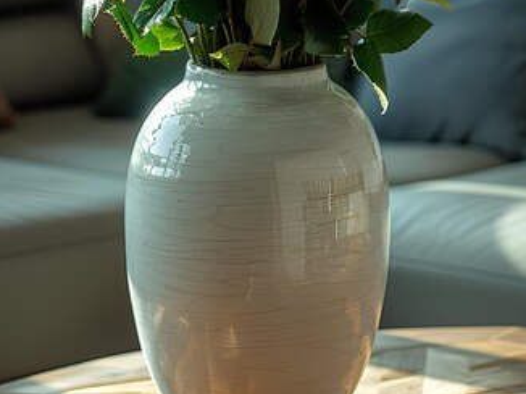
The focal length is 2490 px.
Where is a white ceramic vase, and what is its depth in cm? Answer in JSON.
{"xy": [255, 252], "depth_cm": 172.8}
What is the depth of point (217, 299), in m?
1.735
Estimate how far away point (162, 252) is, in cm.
175.6
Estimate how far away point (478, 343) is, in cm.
205.3
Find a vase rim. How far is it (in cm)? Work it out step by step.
Pixel: (257, 76)
Opposite edges: (186, 75), (326, 76)
Size in pixels = sqrt((326 - 186)**2 + (76 - 75)**2) = 140 px
Real size ~ 10.0 cm
Depth = focal length * real size / size in pixels = 2490 * 10.0 / 140 = 177.9 cm
